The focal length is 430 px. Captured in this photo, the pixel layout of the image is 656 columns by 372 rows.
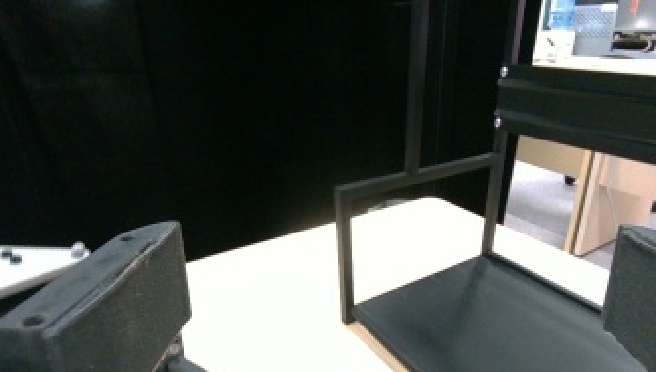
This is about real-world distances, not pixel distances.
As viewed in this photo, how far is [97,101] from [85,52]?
0.118 m

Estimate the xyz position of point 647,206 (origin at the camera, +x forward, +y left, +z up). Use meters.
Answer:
(1.560, -1.220, -0.078)

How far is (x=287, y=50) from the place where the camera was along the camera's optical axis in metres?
1.347

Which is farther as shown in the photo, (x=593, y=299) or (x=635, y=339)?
(x=593, y=299)

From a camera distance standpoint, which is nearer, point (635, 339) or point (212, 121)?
point (635, 339)

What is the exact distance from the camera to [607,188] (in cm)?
153.4

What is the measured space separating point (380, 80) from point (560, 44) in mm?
3999

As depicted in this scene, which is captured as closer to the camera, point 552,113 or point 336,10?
point 552,113

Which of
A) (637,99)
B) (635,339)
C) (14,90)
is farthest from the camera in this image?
(14,90)

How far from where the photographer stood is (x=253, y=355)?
0.365 m

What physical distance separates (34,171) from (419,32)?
1.066 meters

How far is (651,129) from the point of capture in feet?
0.951

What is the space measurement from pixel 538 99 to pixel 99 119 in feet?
3.573

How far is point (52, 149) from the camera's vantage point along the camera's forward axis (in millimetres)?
1103

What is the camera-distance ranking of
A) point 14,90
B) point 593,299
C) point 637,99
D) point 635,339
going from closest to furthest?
1. point 635,339
2. point 637,99
3. point 593,299
4. point 14,90

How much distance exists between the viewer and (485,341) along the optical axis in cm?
35.2

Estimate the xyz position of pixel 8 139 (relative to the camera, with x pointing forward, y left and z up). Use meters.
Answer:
(1.017, 0.721, 0.104)

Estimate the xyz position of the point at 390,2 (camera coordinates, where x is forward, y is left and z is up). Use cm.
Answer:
(148.6, -21.5, 62.5)

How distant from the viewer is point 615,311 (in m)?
0.084

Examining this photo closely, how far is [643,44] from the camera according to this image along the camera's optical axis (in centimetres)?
449.8

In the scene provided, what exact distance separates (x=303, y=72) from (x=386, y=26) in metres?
0.359

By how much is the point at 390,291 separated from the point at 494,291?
10.6 cm

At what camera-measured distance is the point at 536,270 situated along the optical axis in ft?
1.501
